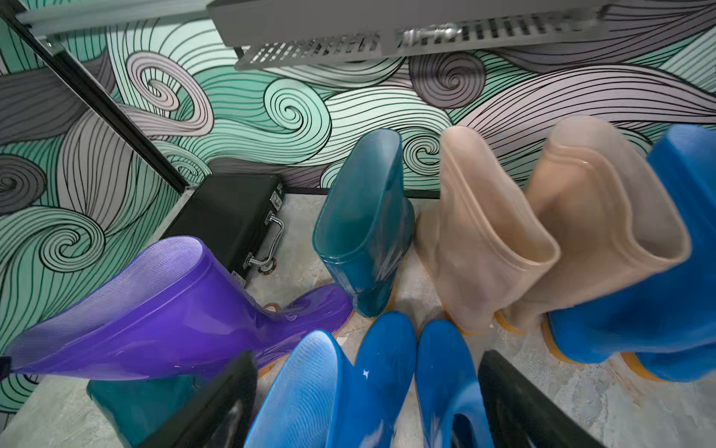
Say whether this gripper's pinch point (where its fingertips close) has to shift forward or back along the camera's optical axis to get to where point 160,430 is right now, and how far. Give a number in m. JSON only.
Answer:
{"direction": "back", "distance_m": 0.034}

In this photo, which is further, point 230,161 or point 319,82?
point 230,161

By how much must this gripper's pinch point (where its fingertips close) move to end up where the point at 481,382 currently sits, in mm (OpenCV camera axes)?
(44, 6, -1)

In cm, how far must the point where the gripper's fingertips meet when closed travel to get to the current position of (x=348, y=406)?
8.1

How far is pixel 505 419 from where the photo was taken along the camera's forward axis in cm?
8.0

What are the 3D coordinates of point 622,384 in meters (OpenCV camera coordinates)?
(0.354, 0.208, 0.342)

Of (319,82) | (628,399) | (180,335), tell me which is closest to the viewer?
(180,335)

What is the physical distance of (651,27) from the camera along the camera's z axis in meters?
0.333

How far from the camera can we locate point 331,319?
41.7 centimetres

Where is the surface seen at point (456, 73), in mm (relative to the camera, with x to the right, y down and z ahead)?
(156, -232, 422)

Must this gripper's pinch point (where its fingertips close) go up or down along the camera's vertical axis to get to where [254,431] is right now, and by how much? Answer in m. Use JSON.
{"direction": "down", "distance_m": 0.066}

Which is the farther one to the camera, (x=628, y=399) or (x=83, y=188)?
(x=83, y=188)

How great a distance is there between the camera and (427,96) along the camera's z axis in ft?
1.501

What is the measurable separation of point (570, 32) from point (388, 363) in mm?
402

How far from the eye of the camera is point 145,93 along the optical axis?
558mm

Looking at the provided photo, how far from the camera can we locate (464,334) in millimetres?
401

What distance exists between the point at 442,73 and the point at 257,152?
45.3 cm

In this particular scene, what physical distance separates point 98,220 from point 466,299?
0.815 meters

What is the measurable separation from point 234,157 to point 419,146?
18.54 inches

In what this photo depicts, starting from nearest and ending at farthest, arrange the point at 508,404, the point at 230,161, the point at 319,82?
1. the point at 508,404
2. the point at 319,82
3. the point at 230,161

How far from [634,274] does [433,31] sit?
10.47 inches

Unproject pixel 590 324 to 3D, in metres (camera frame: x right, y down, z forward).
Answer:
(0.268, 0.113, 0.295)

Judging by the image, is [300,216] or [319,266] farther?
[300,216]

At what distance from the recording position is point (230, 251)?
0.495 m

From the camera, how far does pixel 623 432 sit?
0.316m

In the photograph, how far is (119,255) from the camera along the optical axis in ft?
2.105

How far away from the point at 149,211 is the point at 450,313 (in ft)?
2.679
